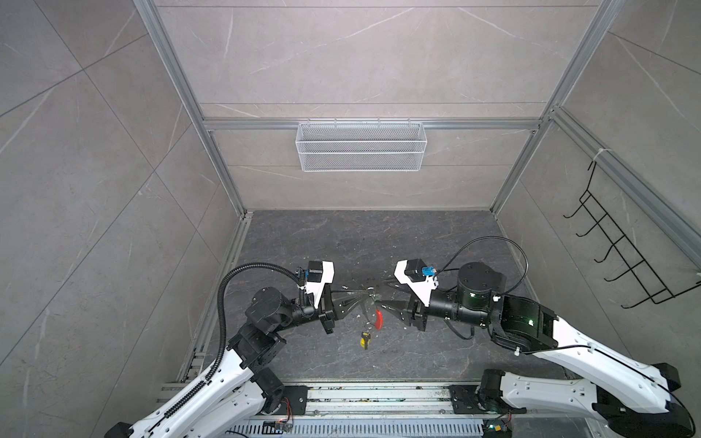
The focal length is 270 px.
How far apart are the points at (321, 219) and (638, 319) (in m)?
1.045
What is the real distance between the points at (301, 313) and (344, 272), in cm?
49.9
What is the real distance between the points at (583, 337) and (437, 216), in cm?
82.1
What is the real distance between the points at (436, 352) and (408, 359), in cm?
9.6
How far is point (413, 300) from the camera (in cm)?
48.7
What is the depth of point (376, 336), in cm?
86.5
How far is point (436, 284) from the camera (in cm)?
47.0
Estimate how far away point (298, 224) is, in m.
1.181
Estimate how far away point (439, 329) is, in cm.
88.5
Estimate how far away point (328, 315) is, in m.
0.504
